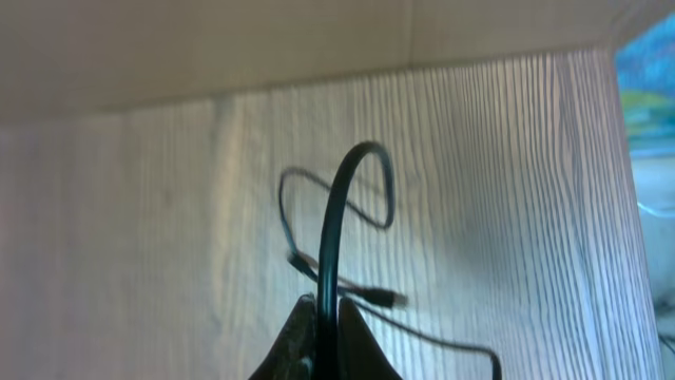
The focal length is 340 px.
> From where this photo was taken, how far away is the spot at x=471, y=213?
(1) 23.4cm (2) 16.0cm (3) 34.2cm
3
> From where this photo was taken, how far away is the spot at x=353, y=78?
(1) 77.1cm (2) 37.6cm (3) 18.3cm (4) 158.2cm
2
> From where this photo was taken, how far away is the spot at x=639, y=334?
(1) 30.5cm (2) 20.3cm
1
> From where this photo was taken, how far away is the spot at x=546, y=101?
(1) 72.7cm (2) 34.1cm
2
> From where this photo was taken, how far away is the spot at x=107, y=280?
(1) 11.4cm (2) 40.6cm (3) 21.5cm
2
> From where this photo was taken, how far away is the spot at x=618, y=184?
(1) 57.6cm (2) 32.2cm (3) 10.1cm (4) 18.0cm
2
